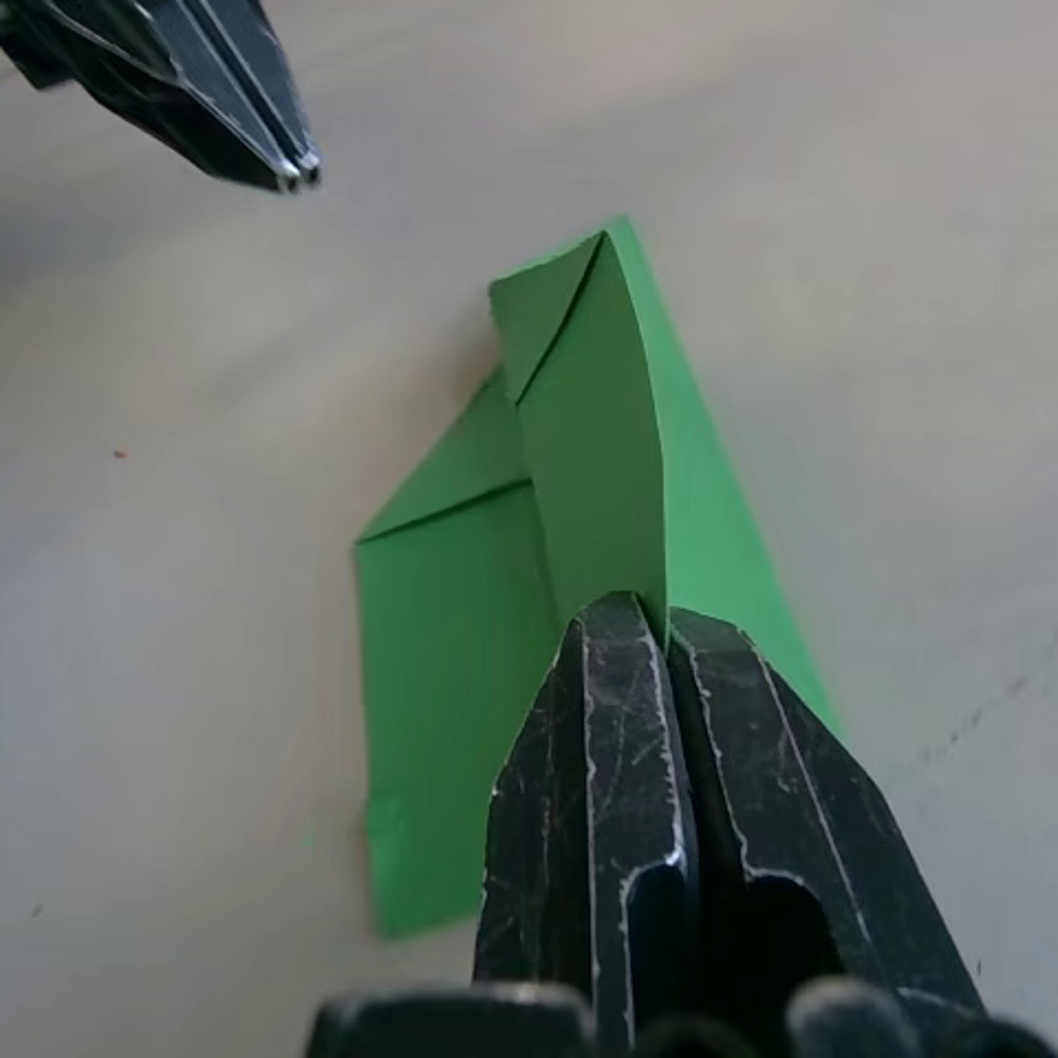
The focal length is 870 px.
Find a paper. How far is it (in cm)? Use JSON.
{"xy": [521, 486], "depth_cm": 15.5}
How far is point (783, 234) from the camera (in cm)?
16.8
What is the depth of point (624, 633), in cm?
8.0
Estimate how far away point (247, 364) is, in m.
0.200
